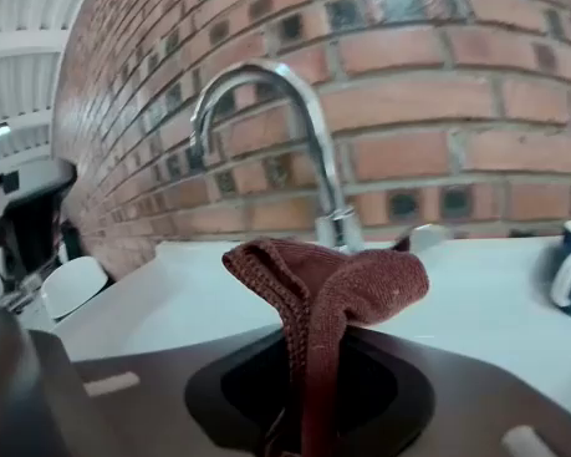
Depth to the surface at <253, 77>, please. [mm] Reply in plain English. Looking through the camera, the surface at <253, 77> is about 141 millimeters away.
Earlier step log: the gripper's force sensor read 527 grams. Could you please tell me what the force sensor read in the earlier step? The force sensor read 527 grams.
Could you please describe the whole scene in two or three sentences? The view shows a white sink or counter area against a brick wall, with a curved chrome faucet standing at the back. A reddish-brown cloth is in the foreground, in front of dark gripper parts at the bottom of the view. On the left, there are some dark and white items under a pale ridged ceiling.
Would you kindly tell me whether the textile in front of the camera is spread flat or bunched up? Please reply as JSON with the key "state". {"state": "bunched up"}
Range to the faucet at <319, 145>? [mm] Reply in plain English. Looking through the camera, the faucet at <319, 145> is about 148 millimeters away.
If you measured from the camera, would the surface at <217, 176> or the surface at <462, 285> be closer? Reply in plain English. Looking at the surface at <217, 176> and the surface at <462, 285>, the camera sits closer to the surface at <462, 285>.
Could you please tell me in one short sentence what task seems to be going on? A gripper seems to be handling a reddish-brown cloth near a sink.
